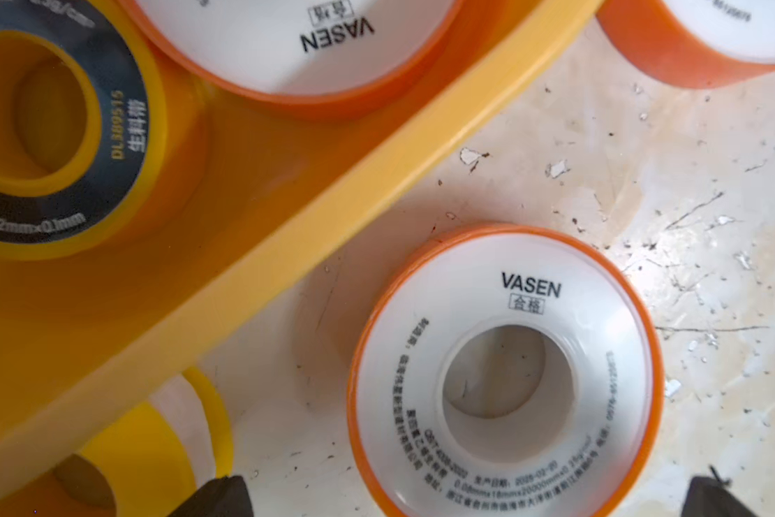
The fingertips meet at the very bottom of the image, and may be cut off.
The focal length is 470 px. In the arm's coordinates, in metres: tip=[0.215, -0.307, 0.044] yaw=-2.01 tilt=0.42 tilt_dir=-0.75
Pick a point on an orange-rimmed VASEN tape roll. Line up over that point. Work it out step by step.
Orange-rimmed VASEN tape roll: pixel (507, 365)
Spot straight below the gripper: (448, 487)
Gap right in the image ≈ 0.019 m
Gap up in the image ≈ 0.018 m
Image right, in the arm's axes = (cos(yaw), sin(yaw)) = (cos(-2.01), sin(-2.01)) = (-0.425, -0.905)
Image up, in the arm's axes = (-sin(yaw), cos(yaw)) = (0.905, -0.425)
Move = gap right × image right + gap up × image up = 0.019 × (-0.425, -0.905) + 0.018 × (0.905, -0.425) = (0.008, -0.025) m
Target = tip + move = (0.215, -0.307) + (0.008, -0.025) = (0.223, -0.332) m
Distance to move = √(0.008² + (-0.025)²) = 0.026 m
Already lined up (within 0.02 m)? 0.026 ≥ 0.02, so no
